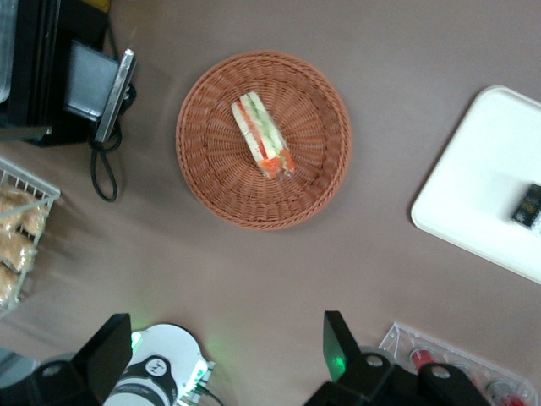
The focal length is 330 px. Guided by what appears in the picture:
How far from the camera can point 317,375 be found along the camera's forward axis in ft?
2.385

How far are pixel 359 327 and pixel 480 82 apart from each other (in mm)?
507

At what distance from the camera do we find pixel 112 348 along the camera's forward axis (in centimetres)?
12.4

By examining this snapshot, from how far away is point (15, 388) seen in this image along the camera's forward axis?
97 millimetres

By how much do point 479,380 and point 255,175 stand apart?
0.636 metres

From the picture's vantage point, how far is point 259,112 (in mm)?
523

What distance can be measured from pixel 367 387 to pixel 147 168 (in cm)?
62.4

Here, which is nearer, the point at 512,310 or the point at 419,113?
the point at 419,113

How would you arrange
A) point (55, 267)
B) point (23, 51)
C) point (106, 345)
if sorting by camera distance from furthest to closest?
point (55, 267), point (23, 51), point (106, 345)

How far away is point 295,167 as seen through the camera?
23.17 inches

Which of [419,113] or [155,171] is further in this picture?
[155,171]

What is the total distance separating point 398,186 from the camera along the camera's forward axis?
23.55 inches

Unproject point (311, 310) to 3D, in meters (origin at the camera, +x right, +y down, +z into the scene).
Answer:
(0.081, 0.216, 0.685)

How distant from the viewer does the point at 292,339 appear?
2.325ft

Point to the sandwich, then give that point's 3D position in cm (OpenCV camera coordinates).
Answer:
(263, 147), at (-1.4, -8.9, 48.9)

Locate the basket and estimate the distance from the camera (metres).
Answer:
[316,165], 0.590 metres

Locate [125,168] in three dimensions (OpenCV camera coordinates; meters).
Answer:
(-0.290, -0.076, 0.643)

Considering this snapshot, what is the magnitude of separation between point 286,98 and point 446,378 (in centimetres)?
52.5

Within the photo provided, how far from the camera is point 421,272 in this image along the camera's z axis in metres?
0.638
